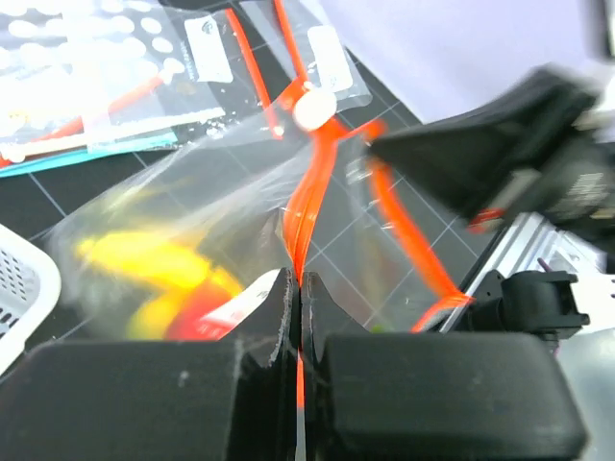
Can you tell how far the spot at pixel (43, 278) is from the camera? 0.293 meters
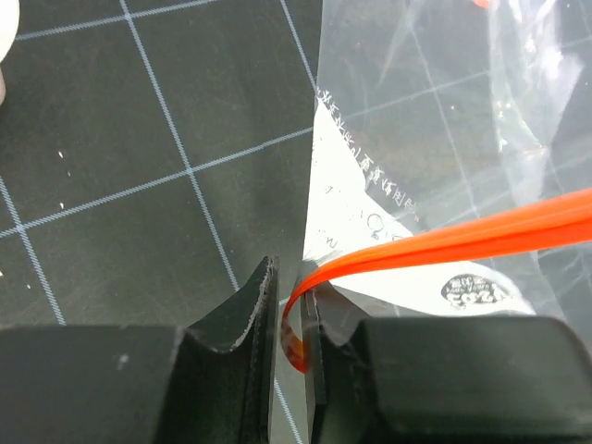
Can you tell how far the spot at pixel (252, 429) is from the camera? 0.072 meters
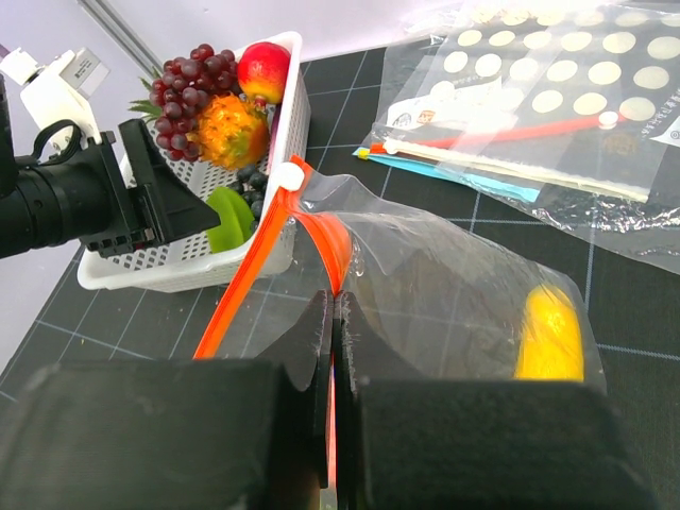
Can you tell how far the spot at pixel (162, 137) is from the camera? 0.502 meters
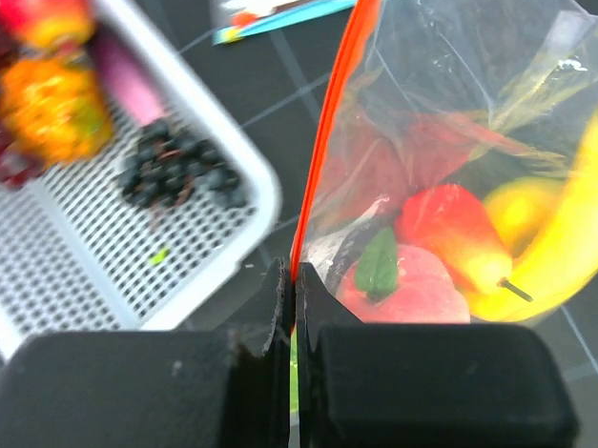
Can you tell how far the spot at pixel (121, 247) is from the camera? 0.394 meters
